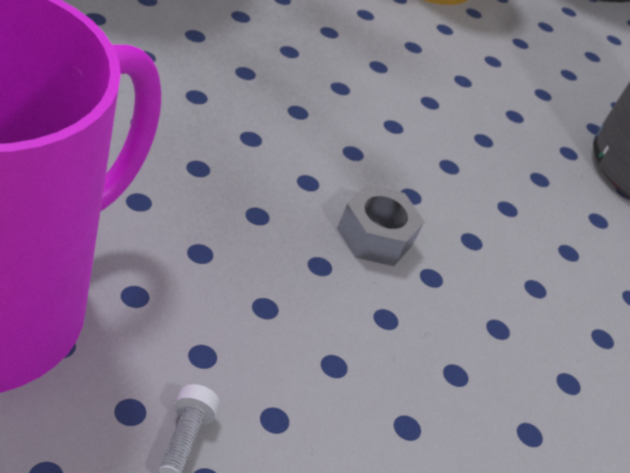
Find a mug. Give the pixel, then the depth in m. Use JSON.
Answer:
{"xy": [59, 171], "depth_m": 0.252}

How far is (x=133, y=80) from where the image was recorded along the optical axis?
319mm

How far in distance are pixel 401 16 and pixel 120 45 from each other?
29.8 centimetres

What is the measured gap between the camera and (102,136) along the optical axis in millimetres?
264

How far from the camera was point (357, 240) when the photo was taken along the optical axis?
40.3 cm

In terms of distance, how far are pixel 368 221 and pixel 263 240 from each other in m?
0.048

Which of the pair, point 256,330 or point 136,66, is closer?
point 136,66

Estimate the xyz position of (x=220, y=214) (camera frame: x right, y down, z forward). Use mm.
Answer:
(-42, -10, 403)

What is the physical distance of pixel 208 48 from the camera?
0.487 m

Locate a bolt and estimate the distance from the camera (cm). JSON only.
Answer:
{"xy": [192, 415], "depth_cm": 31.5}

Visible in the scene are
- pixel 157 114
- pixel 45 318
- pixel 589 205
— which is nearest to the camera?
pixel 45 318

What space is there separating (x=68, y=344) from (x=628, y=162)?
12.28 inches

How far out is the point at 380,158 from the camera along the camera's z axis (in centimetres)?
46.2

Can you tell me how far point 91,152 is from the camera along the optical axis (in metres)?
0.261

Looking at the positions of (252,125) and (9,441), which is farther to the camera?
(252,125)

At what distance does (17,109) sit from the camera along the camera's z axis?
318 millimetres

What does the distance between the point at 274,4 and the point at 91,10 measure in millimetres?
111

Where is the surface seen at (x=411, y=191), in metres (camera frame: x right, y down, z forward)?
(0.048, -0.023, 0.451)

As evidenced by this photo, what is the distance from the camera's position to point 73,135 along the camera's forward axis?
0.246m
